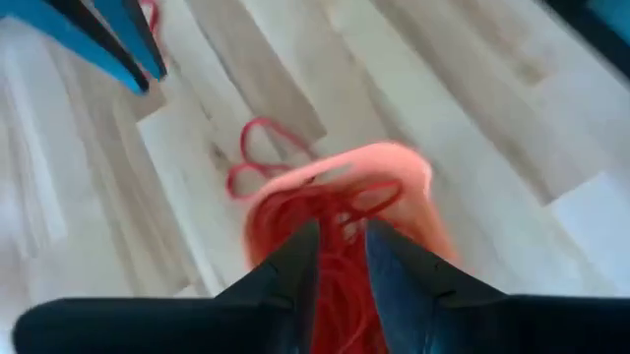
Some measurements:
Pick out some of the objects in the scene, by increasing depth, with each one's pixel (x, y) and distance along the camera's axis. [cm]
red string: [346, 321], 19.2 cm
pink plastic container: [414, 214], 20.6 cm

